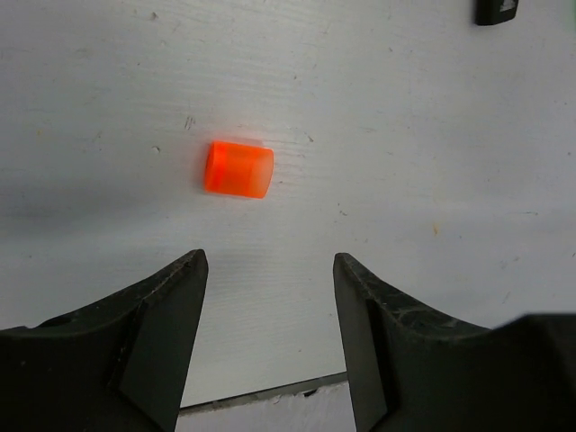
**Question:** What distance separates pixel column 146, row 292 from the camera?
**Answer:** 9.7 cm

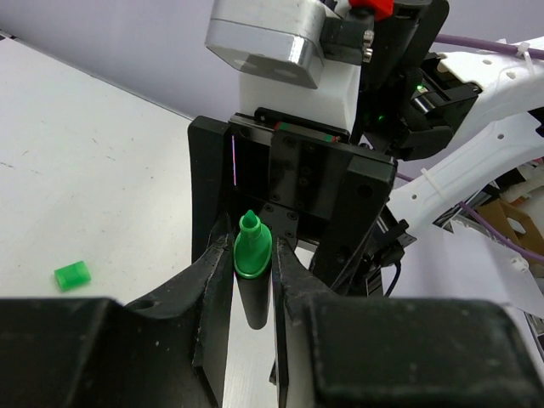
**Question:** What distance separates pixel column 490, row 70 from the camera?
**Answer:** 27.1 cm

